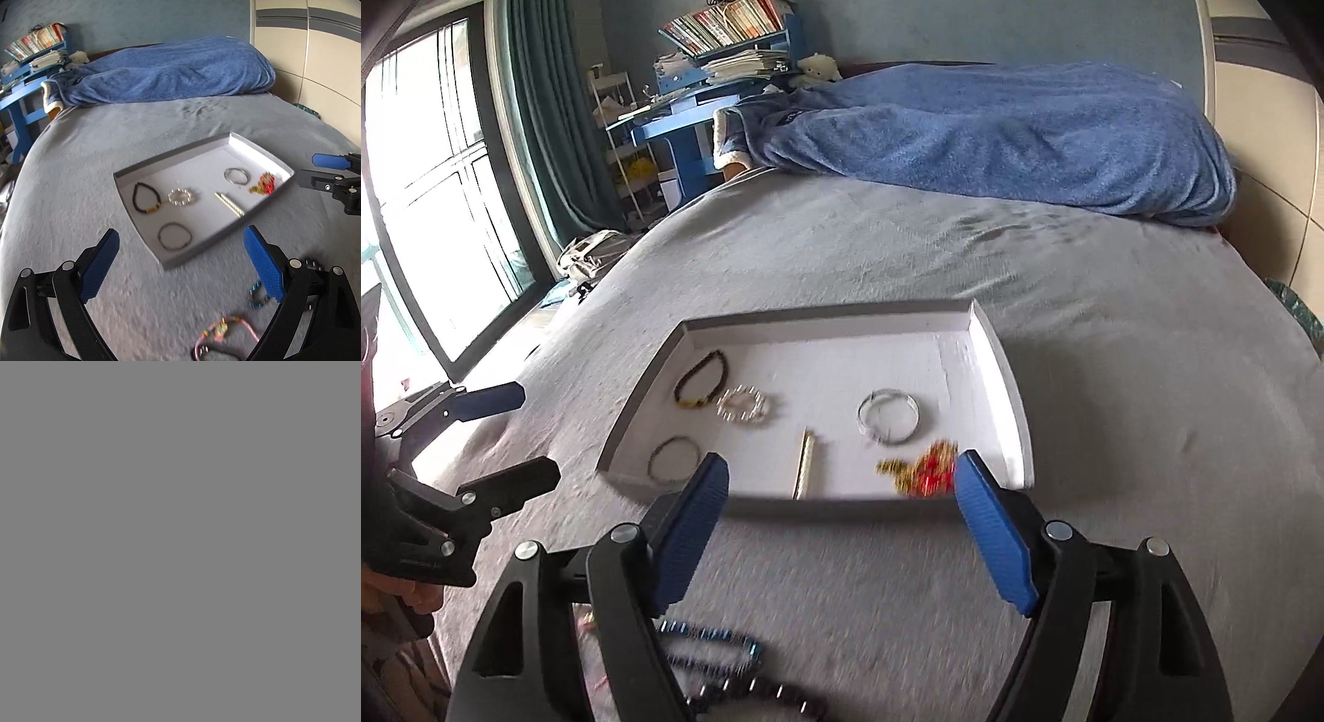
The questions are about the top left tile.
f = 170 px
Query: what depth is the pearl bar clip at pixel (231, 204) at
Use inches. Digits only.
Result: 10.6
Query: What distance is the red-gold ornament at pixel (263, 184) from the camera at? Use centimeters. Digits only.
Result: 29.0
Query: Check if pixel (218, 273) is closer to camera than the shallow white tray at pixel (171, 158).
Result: Yes
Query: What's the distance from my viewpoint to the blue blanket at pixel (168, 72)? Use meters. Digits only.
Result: 0.784
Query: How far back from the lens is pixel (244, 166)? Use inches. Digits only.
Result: 13.7
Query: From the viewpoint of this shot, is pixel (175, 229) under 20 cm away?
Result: No
